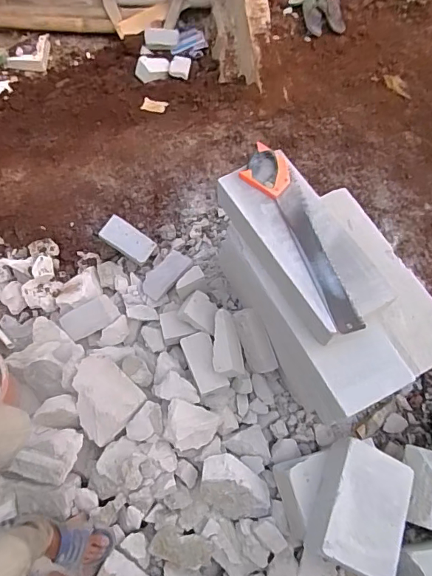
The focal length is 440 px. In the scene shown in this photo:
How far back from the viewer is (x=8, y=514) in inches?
48.65

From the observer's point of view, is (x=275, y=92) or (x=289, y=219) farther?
(x=275, y=92)

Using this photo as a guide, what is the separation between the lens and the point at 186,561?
1.192 metres

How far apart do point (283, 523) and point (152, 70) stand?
84.66 inches

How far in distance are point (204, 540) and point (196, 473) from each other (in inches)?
7.02

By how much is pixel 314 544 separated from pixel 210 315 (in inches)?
27.37

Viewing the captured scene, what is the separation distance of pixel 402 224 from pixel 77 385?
51.55 inches

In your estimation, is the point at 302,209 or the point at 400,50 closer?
the point at 302,209

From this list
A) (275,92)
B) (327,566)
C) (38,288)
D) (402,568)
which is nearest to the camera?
(402,568)

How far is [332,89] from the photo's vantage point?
2010 mm

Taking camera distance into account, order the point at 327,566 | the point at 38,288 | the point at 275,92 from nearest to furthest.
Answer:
the point at 327,566, the point at 38,288, the point at 275,92

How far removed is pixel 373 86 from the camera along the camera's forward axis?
201.9cm

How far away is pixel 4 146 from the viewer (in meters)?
2.102

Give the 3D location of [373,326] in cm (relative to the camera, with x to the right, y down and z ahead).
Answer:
(37.7, 9.3, 107.3)

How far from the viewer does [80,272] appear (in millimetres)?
1743

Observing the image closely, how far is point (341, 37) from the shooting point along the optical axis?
2.134 meters

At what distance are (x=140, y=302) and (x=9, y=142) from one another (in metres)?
1.147

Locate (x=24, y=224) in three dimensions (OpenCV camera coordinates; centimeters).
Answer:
(-79.3, -26.3, 181.3)

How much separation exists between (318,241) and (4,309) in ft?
4.512

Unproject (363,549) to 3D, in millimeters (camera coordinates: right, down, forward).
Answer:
(352, 625, 1039)

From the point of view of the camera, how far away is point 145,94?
6.662ft

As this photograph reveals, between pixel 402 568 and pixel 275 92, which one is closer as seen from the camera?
pixel 402 568

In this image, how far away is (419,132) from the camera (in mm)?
1893
